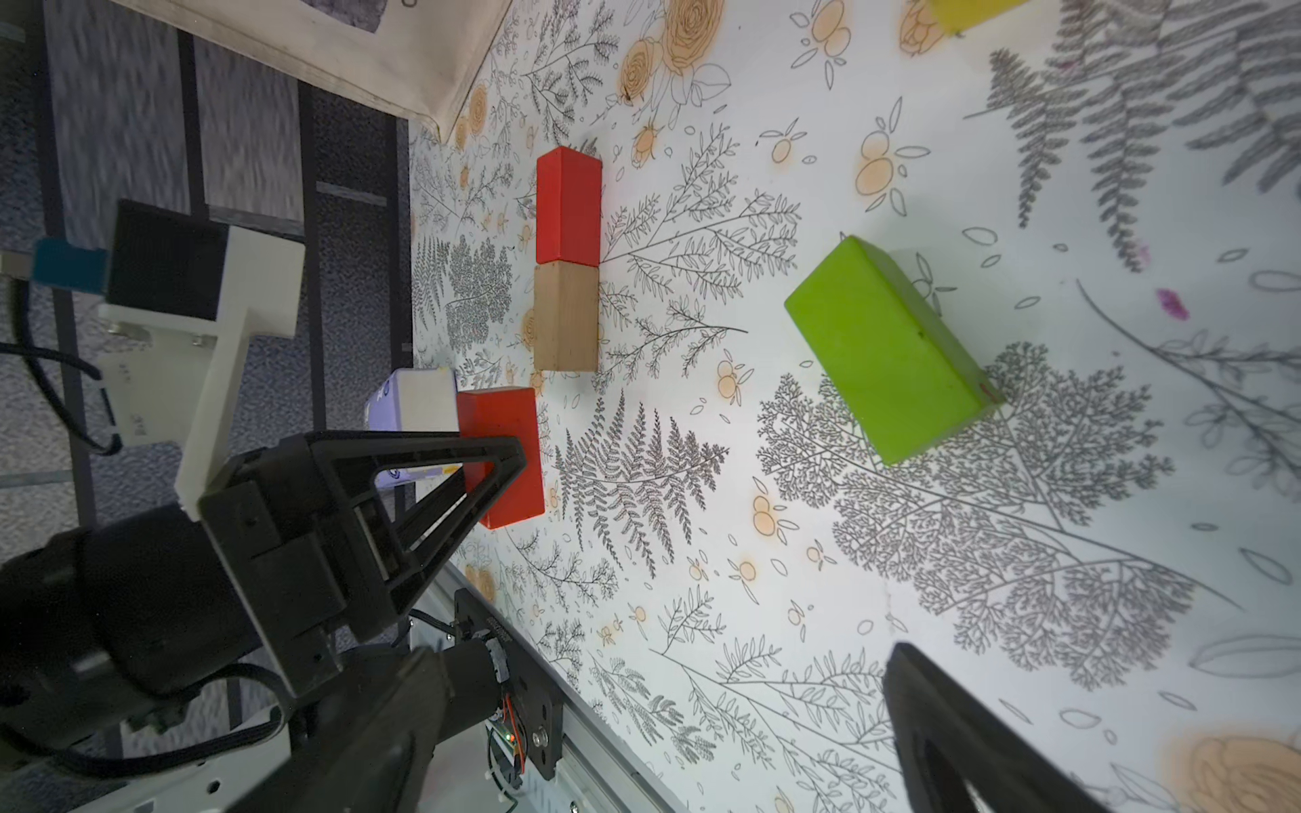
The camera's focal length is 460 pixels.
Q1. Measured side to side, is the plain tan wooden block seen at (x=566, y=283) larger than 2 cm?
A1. yes

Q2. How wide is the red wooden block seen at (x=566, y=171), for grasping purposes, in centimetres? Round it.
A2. 4 cm

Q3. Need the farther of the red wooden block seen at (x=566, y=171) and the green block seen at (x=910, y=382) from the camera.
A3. the red wooden block

